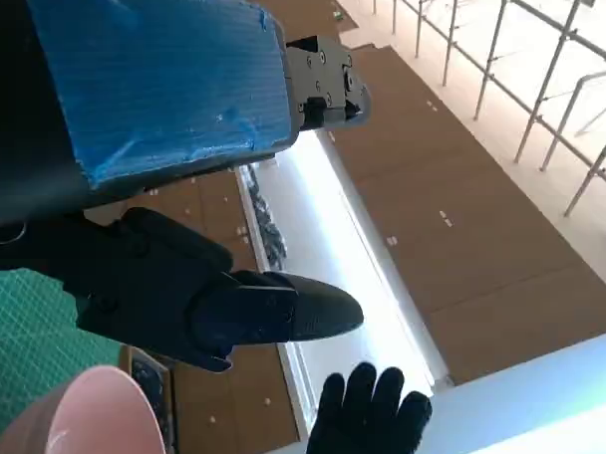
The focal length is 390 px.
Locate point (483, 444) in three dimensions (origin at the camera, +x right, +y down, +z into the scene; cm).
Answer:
(41.0, 49.4, 87.6)

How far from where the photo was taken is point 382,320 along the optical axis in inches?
79.97

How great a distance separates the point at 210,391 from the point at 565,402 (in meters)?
1.349

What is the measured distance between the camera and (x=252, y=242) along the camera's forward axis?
7.295ft

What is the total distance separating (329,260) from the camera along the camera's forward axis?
2.353m

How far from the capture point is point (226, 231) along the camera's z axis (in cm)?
229.4

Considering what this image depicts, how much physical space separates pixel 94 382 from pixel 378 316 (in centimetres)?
182.7

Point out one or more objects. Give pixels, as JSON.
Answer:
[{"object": "blue tape", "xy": [164, 78]}]

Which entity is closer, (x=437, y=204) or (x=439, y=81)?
(x=437, y=204)

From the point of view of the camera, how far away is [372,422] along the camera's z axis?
35.2 centimetres

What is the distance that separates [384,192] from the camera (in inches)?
89.25

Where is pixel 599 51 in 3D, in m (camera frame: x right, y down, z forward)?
(1.614, -0.958, 2.120)

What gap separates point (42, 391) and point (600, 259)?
8.589ft

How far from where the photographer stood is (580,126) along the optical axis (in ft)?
8.051

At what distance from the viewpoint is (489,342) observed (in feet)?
5.452

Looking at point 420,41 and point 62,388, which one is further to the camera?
point 420,41

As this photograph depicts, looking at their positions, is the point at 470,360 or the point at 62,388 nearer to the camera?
the point at 62,388

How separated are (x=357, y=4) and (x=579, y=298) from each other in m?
3.893
